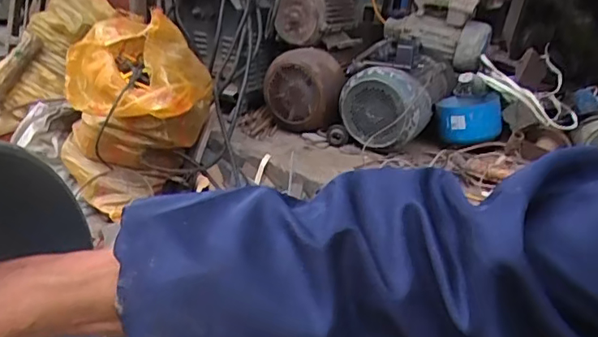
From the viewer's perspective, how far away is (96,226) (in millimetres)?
1423

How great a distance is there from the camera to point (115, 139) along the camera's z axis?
55.61 inches

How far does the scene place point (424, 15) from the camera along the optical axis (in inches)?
74.86

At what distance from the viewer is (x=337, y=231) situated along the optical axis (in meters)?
0.288

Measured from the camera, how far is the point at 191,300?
0.267 meters

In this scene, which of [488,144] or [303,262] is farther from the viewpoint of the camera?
[488,144]

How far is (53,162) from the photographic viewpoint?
1.551 m

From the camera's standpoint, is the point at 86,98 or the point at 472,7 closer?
the point at 86,98

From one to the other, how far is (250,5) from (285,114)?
1.571 feet

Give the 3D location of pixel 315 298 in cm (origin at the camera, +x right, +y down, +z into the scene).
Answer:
(0.9, 6.9, 28.1)

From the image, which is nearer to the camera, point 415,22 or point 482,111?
point 482,111

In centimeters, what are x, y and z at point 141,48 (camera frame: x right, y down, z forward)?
(-42.8, -32.7, 144.6)

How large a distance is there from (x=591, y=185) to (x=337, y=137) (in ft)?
4.656

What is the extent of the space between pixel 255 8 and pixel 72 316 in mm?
1850

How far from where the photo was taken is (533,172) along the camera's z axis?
0.950 ft

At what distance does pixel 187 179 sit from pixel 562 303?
1.197 meters

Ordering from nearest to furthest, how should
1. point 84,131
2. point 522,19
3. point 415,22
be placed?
point 84,131 → point 415,22 → point 522,19

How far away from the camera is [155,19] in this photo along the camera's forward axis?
1403 millimetres

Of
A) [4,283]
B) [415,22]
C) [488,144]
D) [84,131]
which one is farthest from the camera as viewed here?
[415,22]

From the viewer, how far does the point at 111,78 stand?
1.321m

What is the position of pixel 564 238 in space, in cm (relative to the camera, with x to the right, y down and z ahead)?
(13.7, 3.6, 27.4)

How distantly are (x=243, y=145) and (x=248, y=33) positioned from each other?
470 millimetres
